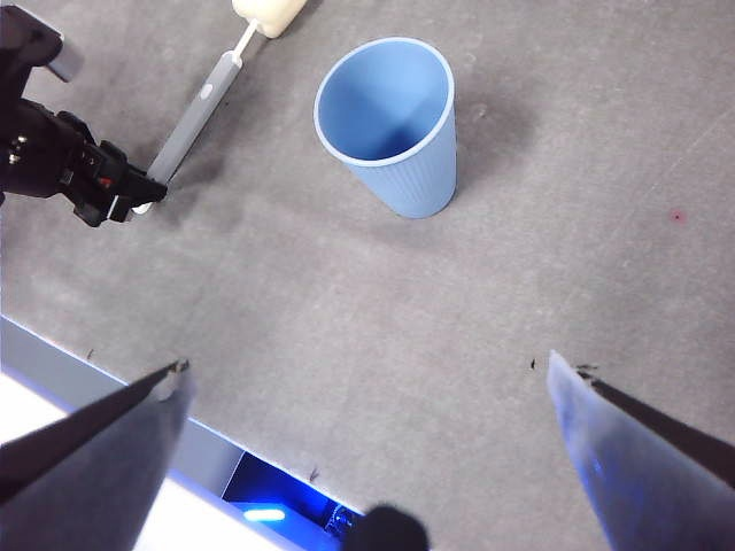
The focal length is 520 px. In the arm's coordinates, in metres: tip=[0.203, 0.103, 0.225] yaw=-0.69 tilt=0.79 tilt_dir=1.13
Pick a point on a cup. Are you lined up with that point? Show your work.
Cup: at (391, 127)
Spot straight below the gripper: (457, 440)
Gap right in the picture ≈ -0.032 m
Gap up in the picture ≈ 0.211 m
Picture right, in the arm's axes = (cos(yaw), sin(yaw)) = (cos(-0.69), sin(-0.69)) = (0.771, -0.637)
Picture up, in the arm's axes = (-sin(yaw), cos(yaw)) = (0.637, 0.771)
Move = gap right · picture right + gap up · picture up = -0.032 · (0.771, -0.637) + 0.211 · (0.637, 0.771) = (0.110, 0.183) m
Target = tip + move = (0.203, 0.103) + (0.110, 0.183) = (0.313, 0.286) m
Length of the move = √(0.110² + 0.183²) = 0.214 m
Lined up (within 0.02 m)? 0.214 ≥ 0.02, so no
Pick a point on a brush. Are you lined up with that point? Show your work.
Brush: at (201, 109)
Spot straight below the gripper: (457, 440)
Gap right in the picture ≈ -0.208 m
Gap up in the picture ≈ 0.281 m
Picture right, in the arm's axes = (cos(yaw), sin(yaw)) = (cos(-0.69), sin(-0.69)) = (0.771, -0.637)
Picture up, in the arm's axes = (-sin(yaw), cos(yaw)) = (0.637, 0.771)
Move = gap right · picture right + gap up · picture up = -0.208 · (0.771, -0.637) + 0.281 · (0.637, 0.771) = (0.019, 0.349) m
Target = tip + move = (0.203, 0.103) + (0.019, 0.349) = (0.222, 0.452) m
Length of the move = √(0.019² + 0.349²) = 0.350 m
Lined up (within 0.02 m)? 0.350 ≥ 0.02, so no
